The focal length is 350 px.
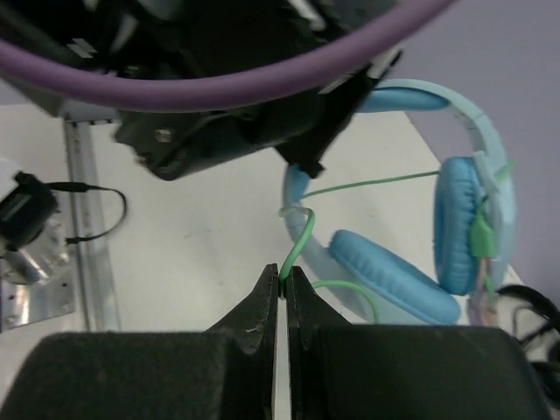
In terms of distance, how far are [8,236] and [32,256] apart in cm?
8.3

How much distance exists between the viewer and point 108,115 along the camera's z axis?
2.082ft

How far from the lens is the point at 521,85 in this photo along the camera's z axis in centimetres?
59.3

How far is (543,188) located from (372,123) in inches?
14.14

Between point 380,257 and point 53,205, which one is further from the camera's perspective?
point 53,205

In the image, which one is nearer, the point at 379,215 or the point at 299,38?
the point at 299,38

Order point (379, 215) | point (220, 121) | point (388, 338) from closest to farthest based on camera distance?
1. point (388, 338)
2. point (220, 121)
3. point (379, 215)

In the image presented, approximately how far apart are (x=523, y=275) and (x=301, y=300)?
28.20 inches

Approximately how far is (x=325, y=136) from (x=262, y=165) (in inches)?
17.77

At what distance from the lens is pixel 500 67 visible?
621 mm

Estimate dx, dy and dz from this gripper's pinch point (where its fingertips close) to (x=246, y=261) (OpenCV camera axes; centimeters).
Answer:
(-5.8, 5.4, 40.0)

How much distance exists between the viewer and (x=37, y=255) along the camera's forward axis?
43.0 centimetres

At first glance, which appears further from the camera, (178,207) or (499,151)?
(178,207)

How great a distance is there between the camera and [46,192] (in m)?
0.384

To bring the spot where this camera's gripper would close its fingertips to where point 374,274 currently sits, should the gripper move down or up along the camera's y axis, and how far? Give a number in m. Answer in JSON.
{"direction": "down", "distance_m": 0.024}

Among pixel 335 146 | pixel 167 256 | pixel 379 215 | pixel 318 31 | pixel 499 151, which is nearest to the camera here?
pixel 318 31

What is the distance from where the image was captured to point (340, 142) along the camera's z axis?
0.739 meters

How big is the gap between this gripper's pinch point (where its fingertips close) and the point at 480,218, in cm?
17.7

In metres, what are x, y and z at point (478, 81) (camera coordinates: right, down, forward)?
(0.377, -0.254, 0.662)

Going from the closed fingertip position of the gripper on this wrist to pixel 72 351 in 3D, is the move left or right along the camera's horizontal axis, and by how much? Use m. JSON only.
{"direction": "left", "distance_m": 0.018}

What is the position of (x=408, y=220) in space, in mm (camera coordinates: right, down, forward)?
(241, 15, 669)

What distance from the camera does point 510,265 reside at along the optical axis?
2.190ft

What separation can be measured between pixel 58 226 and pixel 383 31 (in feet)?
1.747

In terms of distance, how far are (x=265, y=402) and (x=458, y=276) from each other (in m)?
0.246

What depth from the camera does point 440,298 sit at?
0.259m

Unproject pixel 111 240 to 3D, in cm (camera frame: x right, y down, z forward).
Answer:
(-26.1, 4.2, 51.6)

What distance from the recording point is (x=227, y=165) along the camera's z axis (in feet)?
2.091
